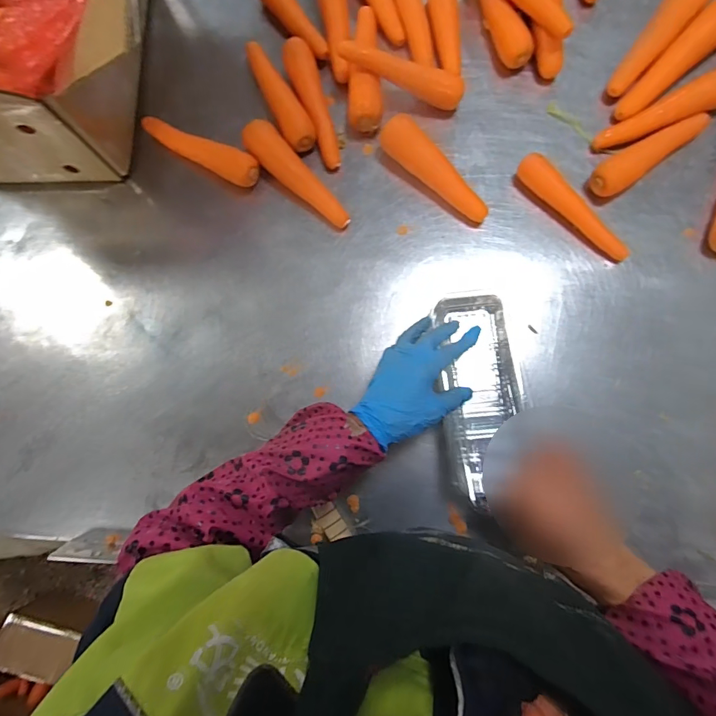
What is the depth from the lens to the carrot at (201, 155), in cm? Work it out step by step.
Edge pixels: (141, 119), (258, 178)
Real size across the view ~ 18.4 cm
Size in the image = sqrt((258 - 141)**2 + (178 - 119)**2) = 131 px
Focal length ~ 430 px
Depth = focal length * real size / size in the image = 430 * 18.4 / 131 = 60.4 cm
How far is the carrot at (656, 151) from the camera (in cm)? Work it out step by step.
Edge pixels: (592, 195), (706, 113)
Real size across the view ~ 18.5 cm
Size in the image = sqrt((706 - 592)**2 + (195 - 113)**2) = 140 px
Depth = focal length * real size / size in the image = 430 * 18.5 / 140 = 56.8 cm
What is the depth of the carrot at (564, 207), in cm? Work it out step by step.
Edge pixels: (522, 160), (623, 261)
Real size across the view ~ 18.8 cm
Size in the image = sqrt((623 - 522)**2 + (261 - 160)**2) = 143 px
Depth = focal length * real size / size in the image = 430 * 18.8 / 143 = 56.5 cm
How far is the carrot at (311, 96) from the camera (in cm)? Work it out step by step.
Edge pixels: (289, 38), (340, 164)
Real size across the view ~ 19.0 cm
Size in the image = sqrt((340 - 289)**2 + (164 - 38)**2) = 136 px
Depth = focal length * real size / size in the image = 430 * 19.0 / 136 = 60.1 cm
